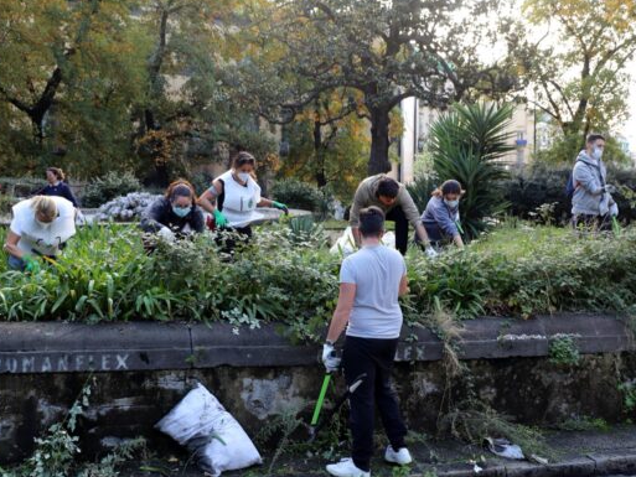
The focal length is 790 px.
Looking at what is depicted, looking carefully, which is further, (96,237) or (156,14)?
(156,14)

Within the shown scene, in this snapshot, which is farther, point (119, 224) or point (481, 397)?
point (119, 224)

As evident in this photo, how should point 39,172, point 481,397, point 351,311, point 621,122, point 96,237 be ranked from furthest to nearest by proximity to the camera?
1. point 621,122
2. point 39,172
3. point 96,237
4. point 481,397
5. point 351,311

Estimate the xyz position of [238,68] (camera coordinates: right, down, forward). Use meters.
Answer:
(-2.55, -5.46, 25.29)

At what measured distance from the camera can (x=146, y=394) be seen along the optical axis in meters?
5.28

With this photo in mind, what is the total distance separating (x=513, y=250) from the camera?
24.0 ft

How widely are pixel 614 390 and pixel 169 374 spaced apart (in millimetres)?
3652

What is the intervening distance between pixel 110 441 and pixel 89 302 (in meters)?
0.95

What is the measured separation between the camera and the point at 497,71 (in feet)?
75.3

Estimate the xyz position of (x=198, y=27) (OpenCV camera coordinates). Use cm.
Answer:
(-458, -811, 3023)

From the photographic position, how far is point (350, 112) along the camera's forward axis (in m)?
29.2

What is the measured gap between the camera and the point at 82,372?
5.13m

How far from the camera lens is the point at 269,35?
948 inches

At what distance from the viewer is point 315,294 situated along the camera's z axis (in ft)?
19.4

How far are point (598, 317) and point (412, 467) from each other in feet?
7.27

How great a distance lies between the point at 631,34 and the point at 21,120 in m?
23.3

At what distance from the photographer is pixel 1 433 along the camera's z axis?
500 cm

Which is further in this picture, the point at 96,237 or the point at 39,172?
the point at 39,172

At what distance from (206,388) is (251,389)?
329mm

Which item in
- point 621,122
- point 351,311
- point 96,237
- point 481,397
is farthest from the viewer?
point 621,122

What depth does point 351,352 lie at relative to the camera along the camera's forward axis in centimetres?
514

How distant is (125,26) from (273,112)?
759cm

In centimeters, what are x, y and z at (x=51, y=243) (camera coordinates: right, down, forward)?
(-237, 4, 693)
